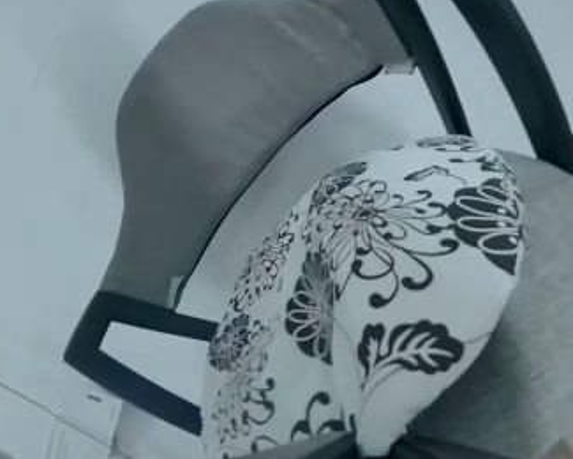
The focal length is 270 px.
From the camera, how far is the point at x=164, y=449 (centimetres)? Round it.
76
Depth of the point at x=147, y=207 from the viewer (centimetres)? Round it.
43
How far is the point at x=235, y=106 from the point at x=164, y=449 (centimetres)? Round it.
107
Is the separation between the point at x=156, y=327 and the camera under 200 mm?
No.
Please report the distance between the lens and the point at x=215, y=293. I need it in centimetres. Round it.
71
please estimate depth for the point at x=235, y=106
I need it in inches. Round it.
16
